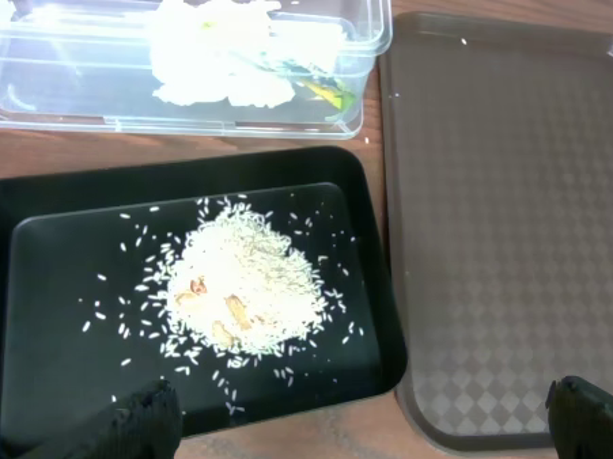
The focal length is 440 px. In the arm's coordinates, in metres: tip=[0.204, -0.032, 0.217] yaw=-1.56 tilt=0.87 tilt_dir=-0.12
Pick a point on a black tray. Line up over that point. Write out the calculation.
Black tray: pixel (34, 374)
Going straight down, the gripper lands at: (307, 422)
Error right in the picture ≈ -0.180 m
Error up in the picture ≈ 0.026 m
Picture right, in the arm's axes = (cos(yaw), sin(yaw)) = (cos(-1.56), sin(-1.56)) = (0.011, -1.000)
Picture up, in the arm's axes = (-sin(yaw), cos(yaw)) = (1.000, 0.011)
Move = error right * picture right + error up * picture up = -0.180 * (0.011, -1.000) + 0.026 * (1.000, 0.011) = (0.024, 0.180) m
Goal = tip + move = (0.204, -0.032) + (0.024, 0.180) = (0.228, 0.148) m
Distance to move = sqrt(0.024^2 + 0.180^2) = 0.182 m
Already lined up (within 0.02 m)? 0.182 >= 0.02, so no
